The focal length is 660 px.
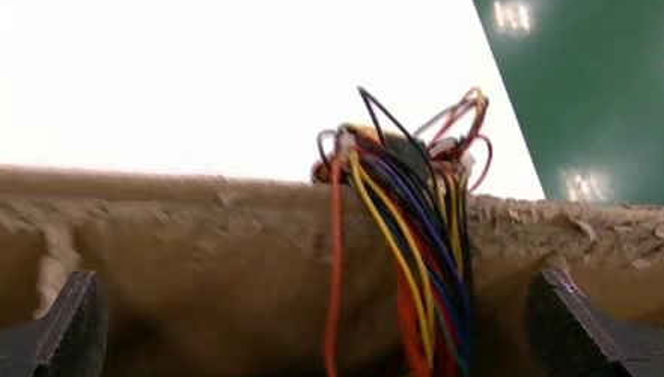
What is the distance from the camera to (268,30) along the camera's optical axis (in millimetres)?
695

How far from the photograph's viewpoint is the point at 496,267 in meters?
0.269

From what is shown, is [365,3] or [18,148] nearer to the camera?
[18,148]

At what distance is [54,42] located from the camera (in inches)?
24.30

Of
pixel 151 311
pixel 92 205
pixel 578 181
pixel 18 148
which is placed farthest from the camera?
pixel 578 181

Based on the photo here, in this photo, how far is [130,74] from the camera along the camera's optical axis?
24.11 inches

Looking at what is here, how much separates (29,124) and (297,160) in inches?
9.23

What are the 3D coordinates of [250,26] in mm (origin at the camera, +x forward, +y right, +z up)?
(694, -86, 166)

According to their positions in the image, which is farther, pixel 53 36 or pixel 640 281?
pixel 53 36

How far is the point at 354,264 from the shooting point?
25.5 centimetres

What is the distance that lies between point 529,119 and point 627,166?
0.348 ft

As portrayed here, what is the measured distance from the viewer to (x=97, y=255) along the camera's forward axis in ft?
0.755

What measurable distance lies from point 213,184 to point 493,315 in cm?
14.2

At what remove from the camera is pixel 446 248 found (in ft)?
0.732

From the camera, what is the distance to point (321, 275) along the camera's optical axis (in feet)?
0.851

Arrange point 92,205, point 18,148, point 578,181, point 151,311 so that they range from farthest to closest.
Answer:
point 578,181 > point 18,148 > point 151,311 > point 92,205

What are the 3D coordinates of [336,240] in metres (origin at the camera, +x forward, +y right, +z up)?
(0.240, 0.001, -0.019)

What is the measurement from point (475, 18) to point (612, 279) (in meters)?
0.554

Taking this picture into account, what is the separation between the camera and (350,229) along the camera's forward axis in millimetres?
241

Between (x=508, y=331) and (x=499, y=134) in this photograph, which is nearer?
(x=508, y=331)

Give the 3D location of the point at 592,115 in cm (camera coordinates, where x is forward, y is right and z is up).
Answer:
(72.8, 27.1, 7.4)

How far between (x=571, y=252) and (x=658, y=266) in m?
0.045

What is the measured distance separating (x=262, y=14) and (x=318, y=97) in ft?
0.424
